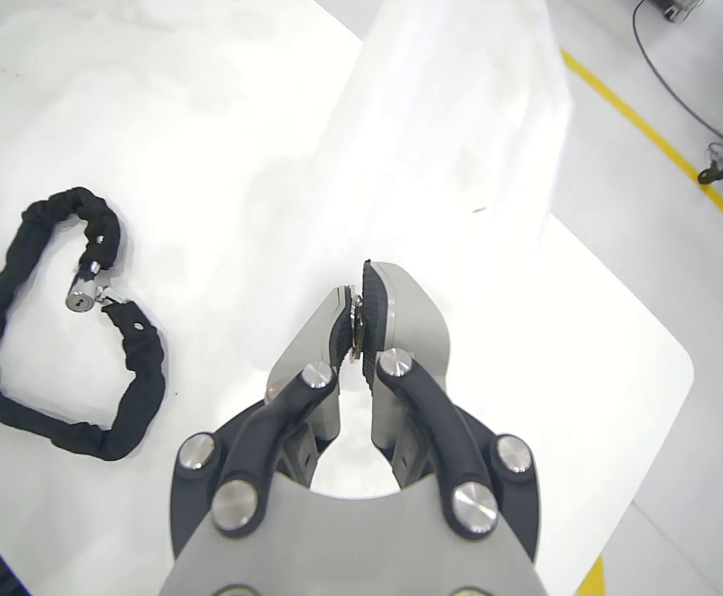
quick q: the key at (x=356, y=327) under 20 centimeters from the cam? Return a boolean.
True
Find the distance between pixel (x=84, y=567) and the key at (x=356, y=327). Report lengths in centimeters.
31.3 centimeters.
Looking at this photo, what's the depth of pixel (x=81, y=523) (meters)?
0.240 meters.
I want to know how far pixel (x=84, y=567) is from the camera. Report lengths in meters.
0.233 meters.
